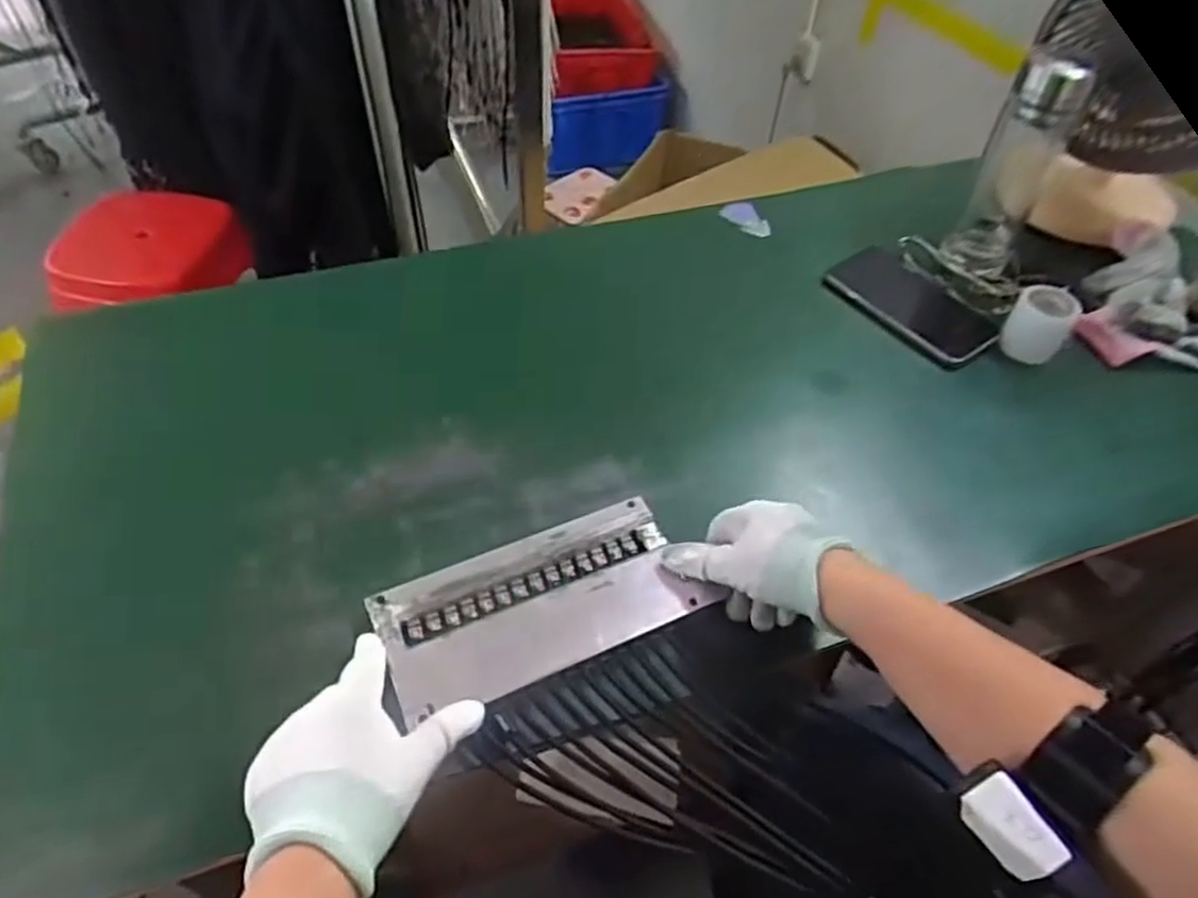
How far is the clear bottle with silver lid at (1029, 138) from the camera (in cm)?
71.4
